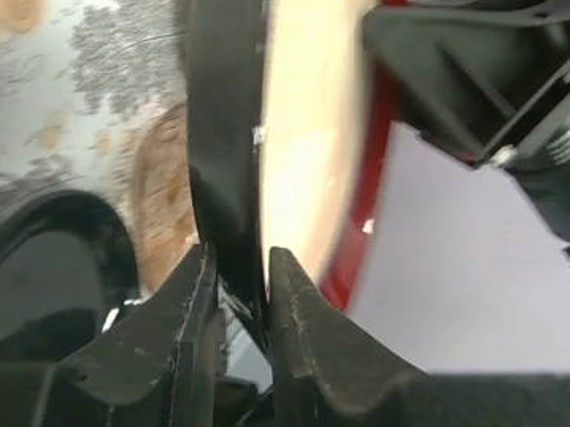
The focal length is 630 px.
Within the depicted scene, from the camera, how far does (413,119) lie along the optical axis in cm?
30.6

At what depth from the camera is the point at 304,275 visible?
0.402ft

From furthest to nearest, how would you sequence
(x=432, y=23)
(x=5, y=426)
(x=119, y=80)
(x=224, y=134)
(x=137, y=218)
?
(x=137, y=218) → (x=119, y=80) → (x=432, y=23) → (x=224, y=134) → (x=5, y=426)

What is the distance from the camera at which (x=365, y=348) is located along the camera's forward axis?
0.087 metres

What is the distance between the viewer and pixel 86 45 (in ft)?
1.073

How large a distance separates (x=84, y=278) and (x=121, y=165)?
0.074m

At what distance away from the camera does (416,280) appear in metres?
0.677

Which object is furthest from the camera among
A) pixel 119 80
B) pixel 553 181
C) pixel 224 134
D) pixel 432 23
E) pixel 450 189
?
pixel 450 189

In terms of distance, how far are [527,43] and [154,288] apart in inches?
11.02

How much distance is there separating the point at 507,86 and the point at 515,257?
15.24 inches

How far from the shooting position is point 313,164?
0.703 ft

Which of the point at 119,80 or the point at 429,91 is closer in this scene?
the point at 429,91

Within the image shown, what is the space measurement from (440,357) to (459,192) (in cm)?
18.7

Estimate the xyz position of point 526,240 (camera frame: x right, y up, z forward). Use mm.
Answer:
(235, -26, 622)

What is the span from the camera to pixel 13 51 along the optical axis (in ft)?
0.907

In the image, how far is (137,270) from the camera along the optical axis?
368 millimetres

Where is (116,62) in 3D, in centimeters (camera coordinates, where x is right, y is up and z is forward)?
(-9.8, 8.8, 35.6)

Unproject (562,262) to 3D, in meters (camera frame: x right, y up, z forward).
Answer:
(0.267, -0.047, 0.616)

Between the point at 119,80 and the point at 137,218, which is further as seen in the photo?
the point at 137,218

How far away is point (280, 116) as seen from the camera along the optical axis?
0.172m

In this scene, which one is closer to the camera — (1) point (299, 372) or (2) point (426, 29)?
(1) point (299, 372)

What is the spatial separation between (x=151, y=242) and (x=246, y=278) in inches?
11.80

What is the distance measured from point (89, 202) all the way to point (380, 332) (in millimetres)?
466
